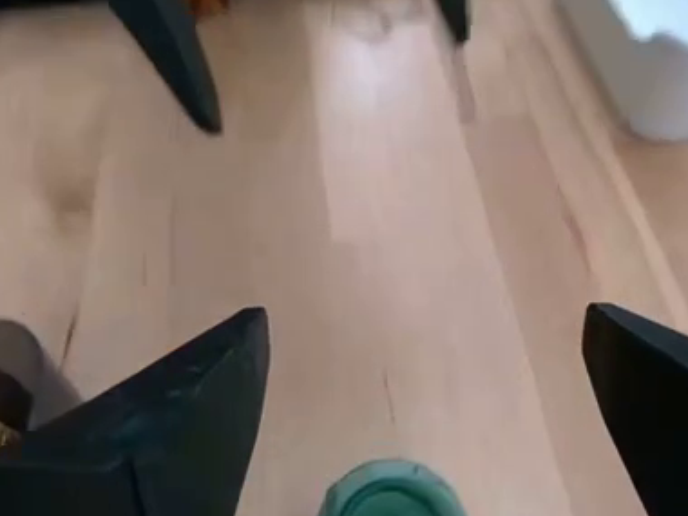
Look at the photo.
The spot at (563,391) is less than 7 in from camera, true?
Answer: no
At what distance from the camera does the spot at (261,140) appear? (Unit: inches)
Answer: approx. 15.1 in
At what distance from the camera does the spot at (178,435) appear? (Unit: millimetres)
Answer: approx. 68 mm
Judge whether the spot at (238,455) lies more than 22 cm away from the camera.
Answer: no
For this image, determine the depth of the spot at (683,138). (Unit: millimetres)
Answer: approx. 367 mm
